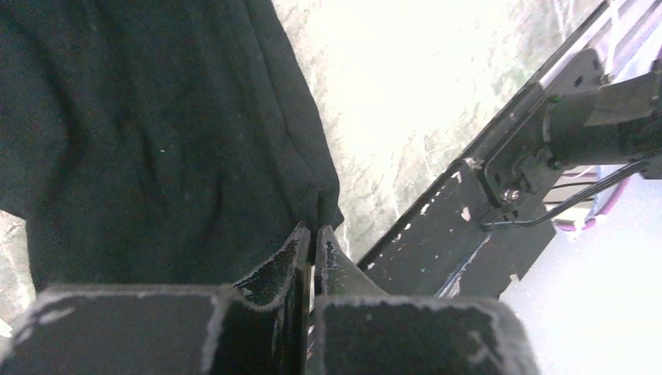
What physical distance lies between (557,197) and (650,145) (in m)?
0.097

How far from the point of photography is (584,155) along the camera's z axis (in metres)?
0.270

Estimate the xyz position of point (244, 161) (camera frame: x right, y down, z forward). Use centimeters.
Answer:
(-4.7, -1.6, 18.6)

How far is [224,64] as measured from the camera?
0.179 metres

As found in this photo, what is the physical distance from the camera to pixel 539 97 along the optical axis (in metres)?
0.302

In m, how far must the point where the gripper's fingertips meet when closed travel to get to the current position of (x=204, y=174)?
0.072

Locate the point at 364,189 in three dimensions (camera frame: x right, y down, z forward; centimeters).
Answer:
(2.4, 0.0, 23.0)

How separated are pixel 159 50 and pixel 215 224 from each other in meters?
0.093

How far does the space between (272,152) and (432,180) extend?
12.9 centimetres

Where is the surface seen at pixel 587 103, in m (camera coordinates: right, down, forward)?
(0.204, -0.068, 0.264)

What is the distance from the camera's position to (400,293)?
244 mm

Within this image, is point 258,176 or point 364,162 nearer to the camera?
point 258,176

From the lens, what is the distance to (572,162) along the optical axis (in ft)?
0.936

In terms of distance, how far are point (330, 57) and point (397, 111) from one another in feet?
0.200

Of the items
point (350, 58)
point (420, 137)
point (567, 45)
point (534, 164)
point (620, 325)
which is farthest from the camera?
point (620, 325)

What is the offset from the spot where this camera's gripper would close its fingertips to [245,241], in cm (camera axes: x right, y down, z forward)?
(-4.1, 1.2, 3.9)

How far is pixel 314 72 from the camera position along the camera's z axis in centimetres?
21.2

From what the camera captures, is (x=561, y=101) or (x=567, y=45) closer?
(x=561, y=101)

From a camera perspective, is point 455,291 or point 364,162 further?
point 455,291

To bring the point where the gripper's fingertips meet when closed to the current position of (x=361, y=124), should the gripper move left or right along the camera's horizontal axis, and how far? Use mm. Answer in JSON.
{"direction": "right", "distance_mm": 28}

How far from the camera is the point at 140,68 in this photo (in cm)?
16.5

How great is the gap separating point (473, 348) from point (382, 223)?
8.15 inches

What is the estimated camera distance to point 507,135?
0.284 meters

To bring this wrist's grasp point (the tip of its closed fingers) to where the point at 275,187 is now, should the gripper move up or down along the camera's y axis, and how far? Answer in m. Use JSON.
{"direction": "up", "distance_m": 0.019}

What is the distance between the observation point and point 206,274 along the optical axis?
0.179 m

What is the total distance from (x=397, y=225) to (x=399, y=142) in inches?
2.33

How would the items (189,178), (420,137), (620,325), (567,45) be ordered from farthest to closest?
1. (620,325)
2. (567,45)
3. (420,137)
4. (189,178)
